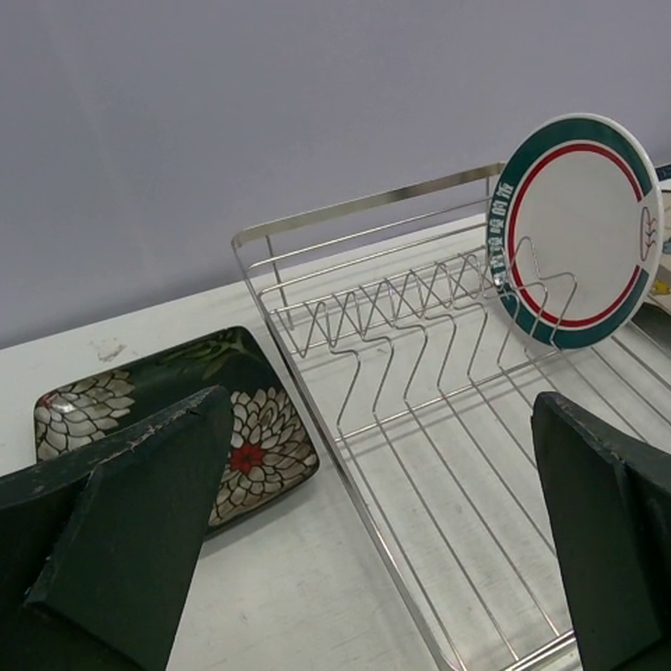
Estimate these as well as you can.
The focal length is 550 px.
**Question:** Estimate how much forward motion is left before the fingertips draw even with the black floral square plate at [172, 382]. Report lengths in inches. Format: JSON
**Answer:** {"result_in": 7.9}

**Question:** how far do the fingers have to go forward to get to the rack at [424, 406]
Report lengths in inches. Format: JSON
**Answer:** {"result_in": 7.2}

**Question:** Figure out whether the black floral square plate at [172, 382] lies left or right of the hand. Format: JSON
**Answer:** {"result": "left"}

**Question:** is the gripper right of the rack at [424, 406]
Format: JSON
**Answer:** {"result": false}

